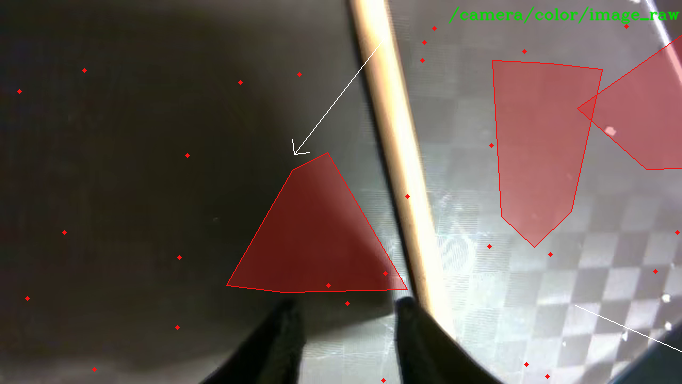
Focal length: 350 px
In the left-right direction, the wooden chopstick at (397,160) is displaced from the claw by 14 mm right.
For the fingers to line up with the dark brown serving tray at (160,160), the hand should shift 42 mm left.
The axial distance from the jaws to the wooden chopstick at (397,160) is 12 mm.
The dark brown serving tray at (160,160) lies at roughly 80 mm from the camera.
